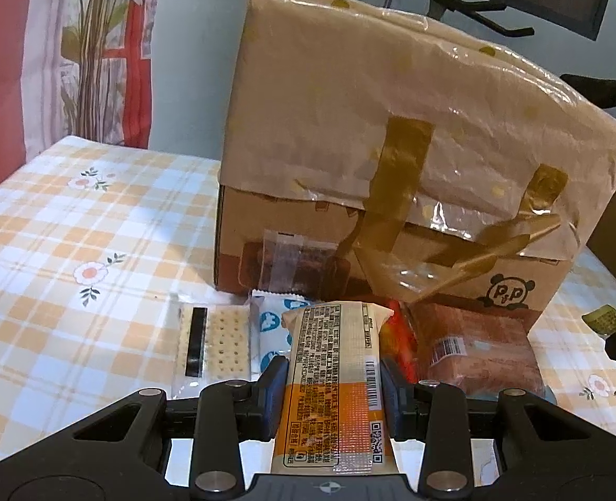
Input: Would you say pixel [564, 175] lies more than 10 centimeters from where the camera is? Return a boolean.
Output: true
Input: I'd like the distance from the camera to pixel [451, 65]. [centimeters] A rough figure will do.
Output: 20 centimeters, roughly.
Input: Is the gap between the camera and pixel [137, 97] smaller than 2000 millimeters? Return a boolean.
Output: true
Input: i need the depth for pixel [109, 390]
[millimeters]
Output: Looks like 212 millimeters.
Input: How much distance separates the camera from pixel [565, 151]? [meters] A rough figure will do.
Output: 0.22 meters from the camera.
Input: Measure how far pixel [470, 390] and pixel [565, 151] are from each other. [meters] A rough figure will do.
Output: approx 0.18 meters
